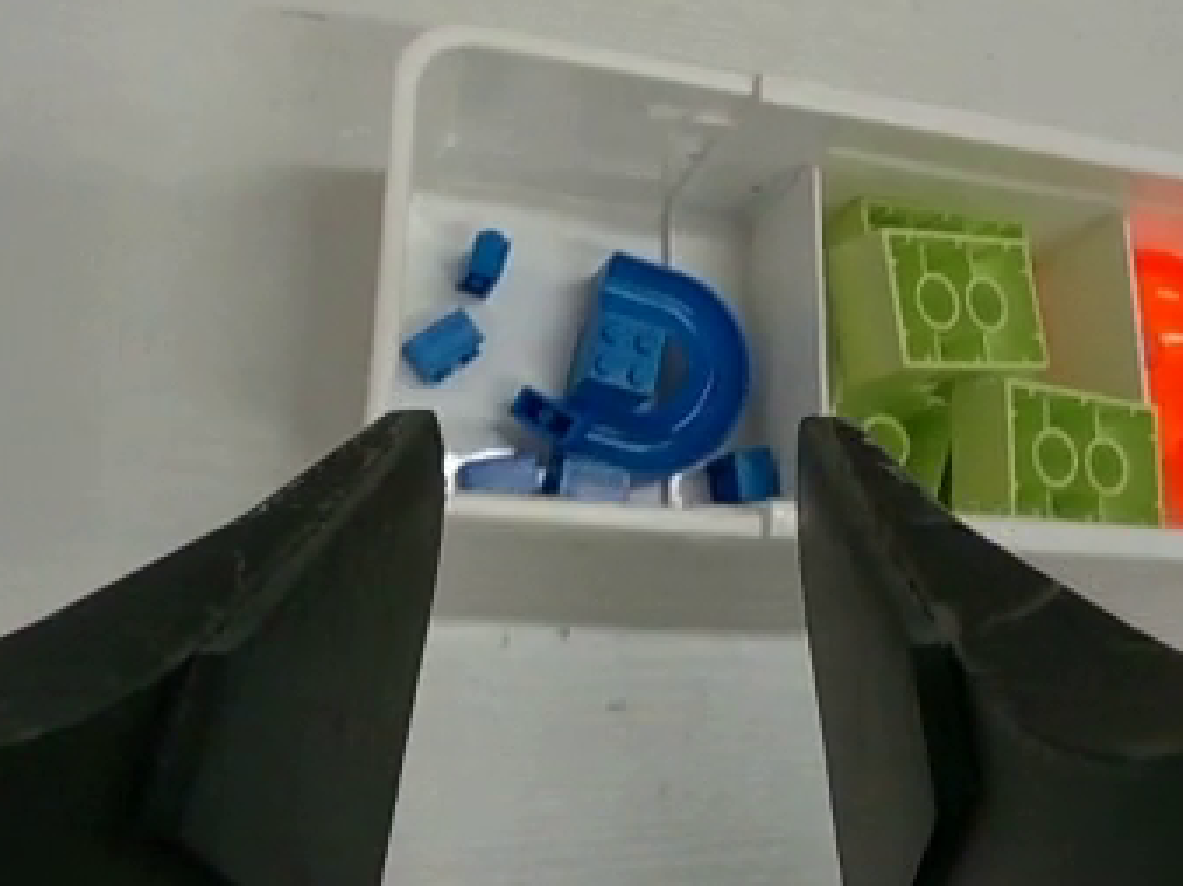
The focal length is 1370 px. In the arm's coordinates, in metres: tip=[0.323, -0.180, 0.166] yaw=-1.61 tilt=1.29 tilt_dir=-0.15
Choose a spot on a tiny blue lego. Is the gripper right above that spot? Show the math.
Tiny blue lego: at (453, 337)
Spot straight below the gripper: (395, 641)
Gap right in the image ~ 0.006 m
Gap up in the image ~ 0.065 m
Image right, in the arm's axes = (cos(yaw), sin(yaw)) = (cos(-1.61), sin(-1.61)) = (-0.039, -0.999)
Image up, in the arm's axes = (-sin(yaw), cos(yaw)) = (0.999, -0.039)
Move = gap right * image right + gap up * image up = 0.006 * (-0.039, -0.999) + 0.065 * (0.999, -0.039) = (0.065, -0.009) m
New position = tip + move = (0.323, -0.180) + (0.065, -0.009) = (0.388, -0.189) m
Length of the move = sqrt(0.065**2 + (-0.009)**2) = 0.066 m
Lined up (within 0.02 m)? 0.066 >= 0.02, so no
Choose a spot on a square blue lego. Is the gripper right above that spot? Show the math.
Square blue lego: at (617, 355)
Spot straight below the gripper: (395, 641)
Gap right in the image ~ 0.042 m
Gap up in the image ~ 0.062 m
Image right, in the arm's axes = (cos(yaw), sin(yaw)) = (cos(-1.61), sin(-1.61)) = (-0.039, -0.999)
Image up, in the arm's axes = (-sin(yaw), cos(yaw)) = (0.999, -0.039)
Move = gap right * image right + gap up * image up = 0.042 * (-0.039, -0.999) + 0.062 * (0.999, -0.039) = (0.060, -0.044) m
New position = tip + move = (0.323, -0.180) + (0.060, -0.044) = (0.383, -0.224) m
Length of the move = sqrt(0.060**2 + (-0.044)**2) = 0.074 m
Lined up (within 0.02 m)? 0.074 >= 0.02, so no
